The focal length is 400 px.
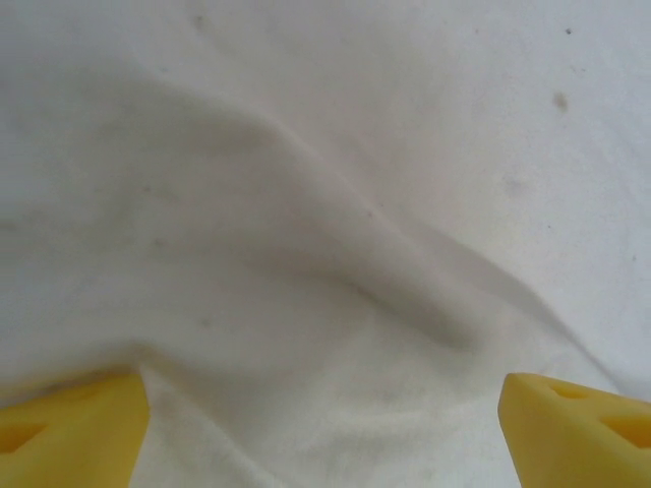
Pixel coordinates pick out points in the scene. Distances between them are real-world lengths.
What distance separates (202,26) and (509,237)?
124 mm

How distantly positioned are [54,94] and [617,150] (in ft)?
0.692

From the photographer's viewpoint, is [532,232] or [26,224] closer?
[26,224]

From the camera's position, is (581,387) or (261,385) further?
(261,385)

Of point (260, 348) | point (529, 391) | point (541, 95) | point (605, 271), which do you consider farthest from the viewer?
point (605, 271)

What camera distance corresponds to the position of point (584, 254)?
17.0 centimetres

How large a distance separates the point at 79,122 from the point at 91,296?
1.56 inches

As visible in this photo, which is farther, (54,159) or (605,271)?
(605,271)

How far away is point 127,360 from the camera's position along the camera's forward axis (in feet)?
0.317

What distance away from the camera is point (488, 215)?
14.4 centimetres

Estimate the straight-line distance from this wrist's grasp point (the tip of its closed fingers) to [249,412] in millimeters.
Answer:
29

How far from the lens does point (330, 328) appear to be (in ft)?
0.393

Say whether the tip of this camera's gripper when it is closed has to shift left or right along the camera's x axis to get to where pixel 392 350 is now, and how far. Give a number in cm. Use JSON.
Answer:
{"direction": "right", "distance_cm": 2.3}

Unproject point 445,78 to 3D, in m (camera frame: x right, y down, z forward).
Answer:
(0.042, -0.055, 0.132)

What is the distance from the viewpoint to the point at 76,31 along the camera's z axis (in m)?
0.088

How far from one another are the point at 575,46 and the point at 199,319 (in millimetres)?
176

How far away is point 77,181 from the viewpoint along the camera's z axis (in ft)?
0.294

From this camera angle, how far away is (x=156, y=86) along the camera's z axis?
9.5 cm

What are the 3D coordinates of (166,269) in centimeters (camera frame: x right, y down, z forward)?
(-3.8, 0.6, 9.9)

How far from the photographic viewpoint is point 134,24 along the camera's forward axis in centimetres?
9.2

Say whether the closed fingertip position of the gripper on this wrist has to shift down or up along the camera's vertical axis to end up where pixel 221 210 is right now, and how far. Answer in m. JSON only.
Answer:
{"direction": "up", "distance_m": 0.044}

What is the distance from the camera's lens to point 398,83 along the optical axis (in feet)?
0.407

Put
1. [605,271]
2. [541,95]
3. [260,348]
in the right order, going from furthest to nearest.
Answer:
1. [605,271]
2. [541,95]
3. [260,348]

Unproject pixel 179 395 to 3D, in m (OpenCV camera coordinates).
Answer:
(-0.036, 0.039, 0.102)

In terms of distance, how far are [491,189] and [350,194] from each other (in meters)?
0.059

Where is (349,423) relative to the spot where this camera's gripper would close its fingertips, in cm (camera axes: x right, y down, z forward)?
(0.9, 2.1, 3.2)

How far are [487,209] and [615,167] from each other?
81 millimetres
